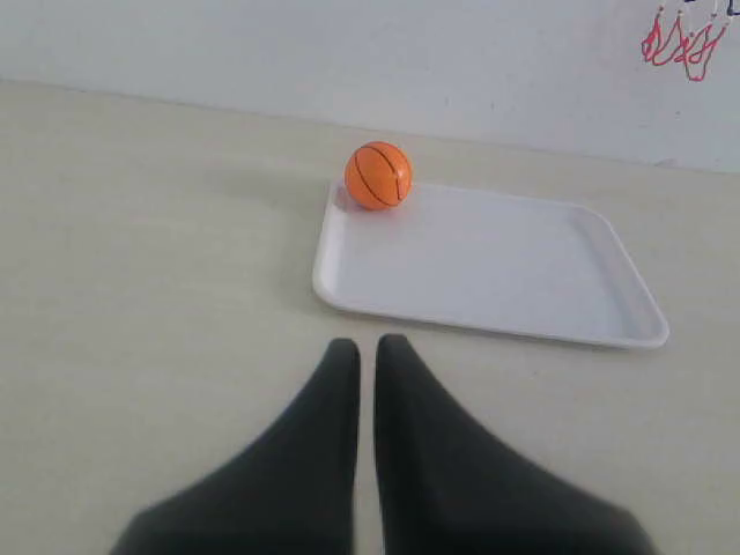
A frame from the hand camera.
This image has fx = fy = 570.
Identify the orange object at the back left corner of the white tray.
It is a small orange ball with black lines, like a toy basketball.
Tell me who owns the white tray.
I can't tell who owns the tray from the photo.
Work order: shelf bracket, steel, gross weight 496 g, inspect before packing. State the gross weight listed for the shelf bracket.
The listed gross weight is 496 g.
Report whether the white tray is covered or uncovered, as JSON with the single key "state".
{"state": "uncovered"}
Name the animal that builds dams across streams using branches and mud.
The beaver builds dams across streams using branches and mud.
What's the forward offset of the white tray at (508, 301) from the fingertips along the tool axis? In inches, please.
11.3 inches
